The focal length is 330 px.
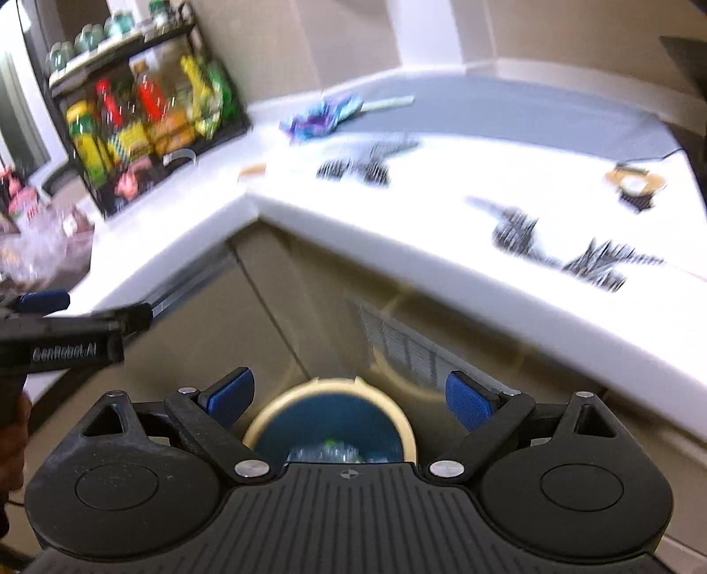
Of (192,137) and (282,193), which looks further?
(192,137)

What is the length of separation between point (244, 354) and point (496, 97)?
568 mm

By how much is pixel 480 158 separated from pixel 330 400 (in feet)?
1.483

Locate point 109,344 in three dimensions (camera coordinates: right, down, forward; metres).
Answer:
(-0.147, 0.031, 0.161)

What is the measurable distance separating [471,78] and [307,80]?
300 mm

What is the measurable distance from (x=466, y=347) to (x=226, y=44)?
797mm

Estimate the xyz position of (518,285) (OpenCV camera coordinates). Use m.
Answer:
(0.088, -0.004, 0.155)

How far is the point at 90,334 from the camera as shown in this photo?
0.150m

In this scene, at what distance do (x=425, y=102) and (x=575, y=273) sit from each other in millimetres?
449

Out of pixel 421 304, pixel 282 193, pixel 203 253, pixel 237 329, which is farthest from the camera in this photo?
pixel 237 329

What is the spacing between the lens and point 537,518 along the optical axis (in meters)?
0.038

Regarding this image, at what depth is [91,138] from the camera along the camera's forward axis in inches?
18.89

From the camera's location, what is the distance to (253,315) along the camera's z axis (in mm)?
457

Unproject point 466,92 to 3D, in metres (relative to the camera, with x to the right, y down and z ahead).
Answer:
(0.198, -0.342, 0.460)

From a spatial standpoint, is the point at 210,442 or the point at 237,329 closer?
the point at 210,442

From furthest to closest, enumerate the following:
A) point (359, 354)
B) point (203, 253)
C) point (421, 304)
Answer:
point (359, 354), point (203, 253), point (421, 304)

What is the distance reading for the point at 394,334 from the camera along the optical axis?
1.180 ft

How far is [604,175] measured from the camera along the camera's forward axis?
0.201m

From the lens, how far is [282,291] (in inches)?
18.77

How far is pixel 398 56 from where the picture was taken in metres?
0.565

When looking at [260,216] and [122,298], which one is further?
[260,216]

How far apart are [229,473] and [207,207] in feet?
1.244

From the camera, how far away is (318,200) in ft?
0.910
